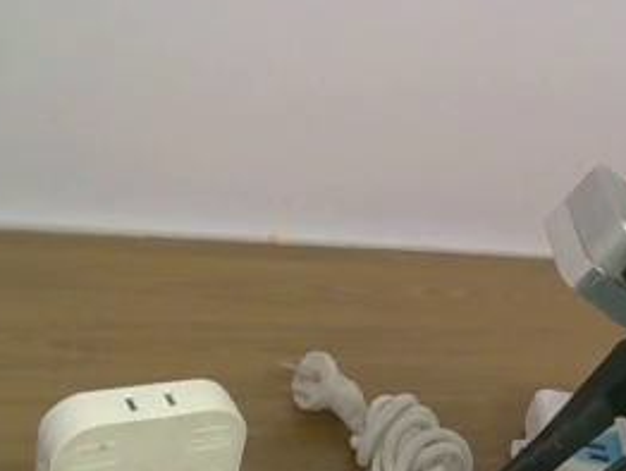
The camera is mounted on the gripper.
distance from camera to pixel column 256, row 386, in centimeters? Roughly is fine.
The depth of pixel column 256, row 386 is 56 cm.

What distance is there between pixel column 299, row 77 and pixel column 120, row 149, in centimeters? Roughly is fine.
As the crow flies, pixel column 299, row 77 to pixel column 120, row 149 is 13 cm.

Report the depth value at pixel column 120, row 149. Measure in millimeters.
Pixel column 120, row 149 is at a depth of 679 mm.

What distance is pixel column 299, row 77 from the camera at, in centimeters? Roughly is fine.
From where the picture was taken, pixel column 299, row 77 is about 68 cm away.

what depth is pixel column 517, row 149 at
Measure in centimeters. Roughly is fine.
Pixel column 517, row 149 appears at a camera distance of 75 cm.

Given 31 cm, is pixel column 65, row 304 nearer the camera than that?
No

